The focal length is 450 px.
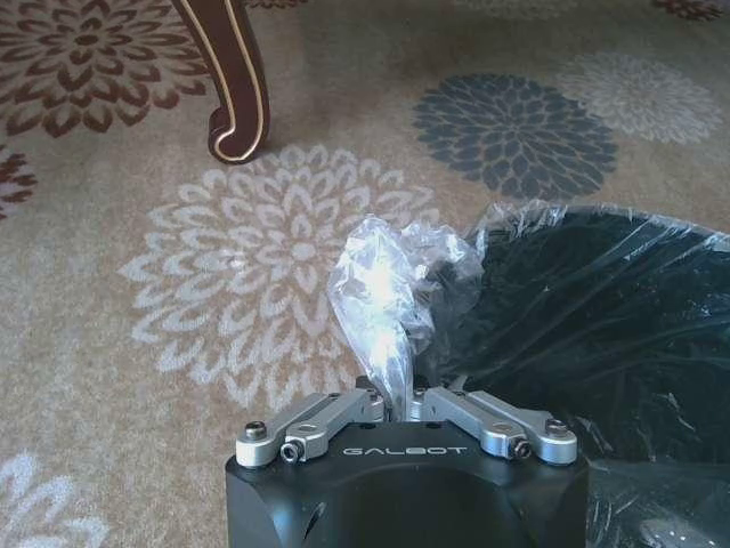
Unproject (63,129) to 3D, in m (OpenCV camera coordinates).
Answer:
(-0.485, -0.240, 0.711)

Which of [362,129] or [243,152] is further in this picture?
[362,129]

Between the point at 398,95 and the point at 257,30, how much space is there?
35.9 centimetres

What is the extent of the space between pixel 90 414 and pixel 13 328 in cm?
15.3

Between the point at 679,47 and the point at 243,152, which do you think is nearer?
the point at 243,152

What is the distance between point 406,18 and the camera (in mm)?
1040

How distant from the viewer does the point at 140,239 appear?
60.0 cm

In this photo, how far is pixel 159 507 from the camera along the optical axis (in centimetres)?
41.8

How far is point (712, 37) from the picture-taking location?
44.27 inches

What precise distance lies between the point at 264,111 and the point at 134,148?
0.226 metres

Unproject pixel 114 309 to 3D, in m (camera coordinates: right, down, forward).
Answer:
(-0.302, 0.036, 0.535)

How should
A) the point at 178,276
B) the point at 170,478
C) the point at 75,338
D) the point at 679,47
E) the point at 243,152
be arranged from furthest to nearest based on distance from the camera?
1. the point at 679,47
2. the point at 243,152
3. the point at 178,276
4. the point at 75,338
5. the point at 170,478

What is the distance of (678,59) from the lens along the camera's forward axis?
3.405ft

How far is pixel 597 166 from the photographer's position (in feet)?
2.560

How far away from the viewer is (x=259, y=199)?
663mm

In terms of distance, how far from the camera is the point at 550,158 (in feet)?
2.566

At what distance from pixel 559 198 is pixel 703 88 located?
0.565 metres
